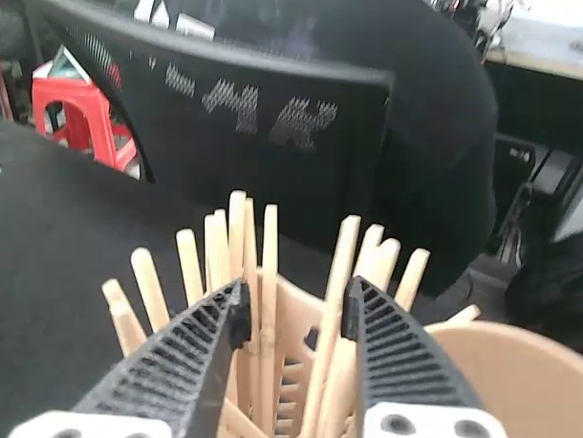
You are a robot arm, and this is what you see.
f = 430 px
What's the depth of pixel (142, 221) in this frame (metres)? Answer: Maybe 0.425m.
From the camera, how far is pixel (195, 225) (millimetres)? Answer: Depth: 426mm.
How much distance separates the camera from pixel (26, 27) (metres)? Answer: 1.361m or so.
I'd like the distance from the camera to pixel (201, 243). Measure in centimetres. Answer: Roughly 40.8cm.
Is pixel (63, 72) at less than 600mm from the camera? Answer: no
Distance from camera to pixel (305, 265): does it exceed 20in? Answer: no
